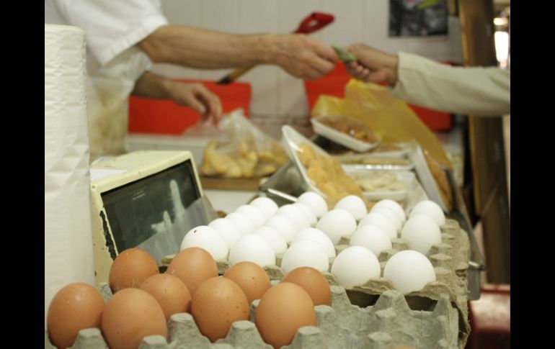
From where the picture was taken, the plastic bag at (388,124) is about 5.9 ft away.
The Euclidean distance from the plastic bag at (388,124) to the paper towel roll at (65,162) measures 3.3 ft.
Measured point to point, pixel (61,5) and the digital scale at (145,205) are 2.0 ft apart.
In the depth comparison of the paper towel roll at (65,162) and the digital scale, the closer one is the paper towel roll.
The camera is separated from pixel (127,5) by 5.0 ft.
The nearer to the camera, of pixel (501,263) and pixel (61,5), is pixel (61,5).
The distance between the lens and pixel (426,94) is 5.5 ft.
